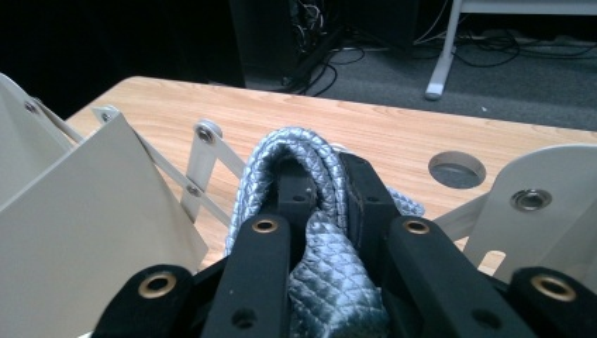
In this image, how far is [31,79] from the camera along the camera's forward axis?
38.22 inches

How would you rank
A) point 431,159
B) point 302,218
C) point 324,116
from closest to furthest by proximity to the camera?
1. point 302,218
2. point 431,159
3. point 324,116

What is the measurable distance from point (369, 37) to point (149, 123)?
152.3cm

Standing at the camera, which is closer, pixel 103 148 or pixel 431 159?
pixel 103 148

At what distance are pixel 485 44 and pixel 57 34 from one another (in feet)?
6.27

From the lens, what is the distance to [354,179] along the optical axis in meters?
0.09

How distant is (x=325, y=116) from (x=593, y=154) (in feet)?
1.00

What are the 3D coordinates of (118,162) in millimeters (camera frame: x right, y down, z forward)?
(-93, -3, 159)

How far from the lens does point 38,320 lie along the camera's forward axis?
0.14 m

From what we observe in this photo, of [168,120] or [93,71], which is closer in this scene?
[168,120]

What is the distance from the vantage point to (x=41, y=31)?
969 mm

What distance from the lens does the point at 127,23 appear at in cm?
115.0

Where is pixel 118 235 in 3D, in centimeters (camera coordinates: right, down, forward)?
(-9.9, 3.7, 16.9)

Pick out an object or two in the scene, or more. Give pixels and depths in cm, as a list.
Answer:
- silver quilted pouch [327, 280]: 6.8 cm

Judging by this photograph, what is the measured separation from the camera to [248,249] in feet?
0.21

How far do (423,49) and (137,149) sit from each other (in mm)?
1817

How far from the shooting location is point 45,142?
215 mm

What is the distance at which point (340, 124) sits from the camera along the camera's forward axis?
0.36 meters
